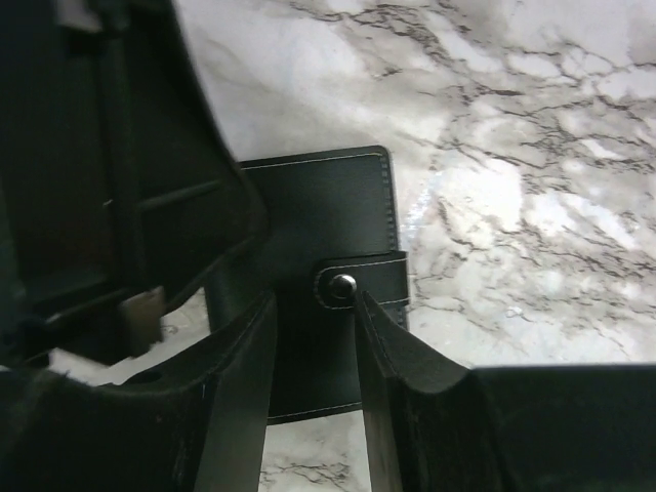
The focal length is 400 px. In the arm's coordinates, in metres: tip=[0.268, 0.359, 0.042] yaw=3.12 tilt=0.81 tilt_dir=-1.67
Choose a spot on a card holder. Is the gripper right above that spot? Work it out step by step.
Card holder: at (331, 246)
Spot straight below the gripper: (313, 297)
Offset right in the picture ≈ 0.008 m
Offset up in the picture ≈ 0.020 m
Picture right, in the arm's axes = (cos(yaw), sin(yaw)) = (cos(3.12), sin(3.12)) = (-1.000, 0.022)
Picture up, in the arm's axes = (-sin(yaw), cos(yaw)) = (-0.022, -1.000)
Move = offset right · picture right + offset up · picture up = 0.008 · (-1.000, 0.022) + 0.020 · (-0.022, -1.000) = (-0.008, -0.020) m
New position = tip + move = (0.268, 0.359) + (-0.008, -0.020) = (0.260, 0.339) m
Length of the move = √((-0.008)² + (-0.020)²) = 0.022 m
Lined up (within 0.02 m)? 0.022 ≥ 0.02, so no
